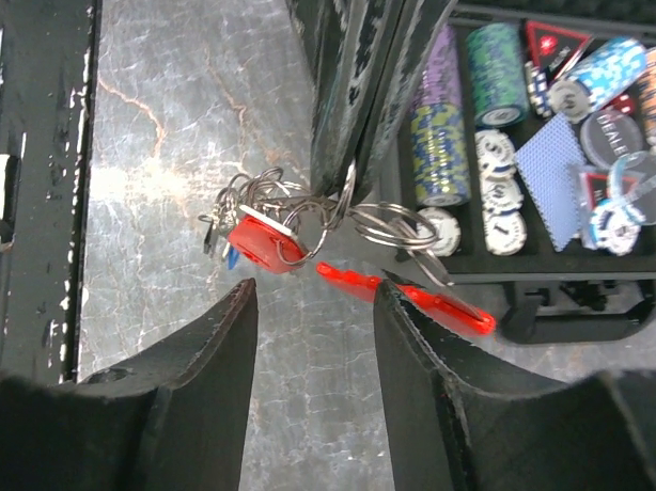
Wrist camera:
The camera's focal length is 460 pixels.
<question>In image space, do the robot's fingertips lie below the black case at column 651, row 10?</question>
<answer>Yes</answer>
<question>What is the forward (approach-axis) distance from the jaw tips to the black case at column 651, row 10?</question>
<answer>Approximately 327 millimetres</answer>
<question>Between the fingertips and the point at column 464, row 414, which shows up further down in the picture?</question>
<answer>The point at column 464, row 414</answer>
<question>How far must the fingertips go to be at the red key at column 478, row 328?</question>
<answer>Approximately 57 millimetres</answer>
